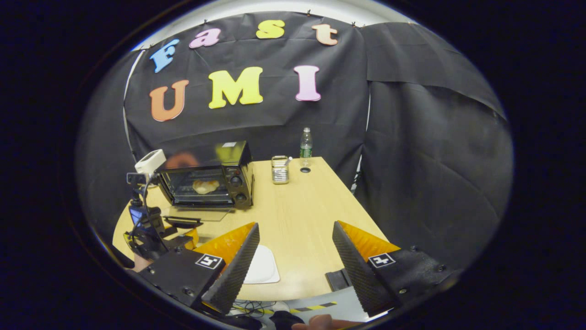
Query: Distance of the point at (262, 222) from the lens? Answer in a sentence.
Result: It's roughly 43.8 centimeters from the lens.
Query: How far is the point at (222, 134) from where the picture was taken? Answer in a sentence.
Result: I'd estimate 87.7 centimeters.
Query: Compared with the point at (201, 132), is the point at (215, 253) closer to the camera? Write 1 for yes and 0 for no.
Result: 1
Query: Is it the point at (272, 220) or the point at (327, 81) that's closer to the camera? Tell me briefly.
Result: the point at (272, 220)
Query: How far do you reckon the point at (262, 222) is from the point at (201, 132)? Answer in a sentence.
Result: It's about 80.3 centimeters.
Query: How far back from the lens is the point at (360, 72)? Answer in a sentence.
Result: Its depth is about 80.0 centimeters.
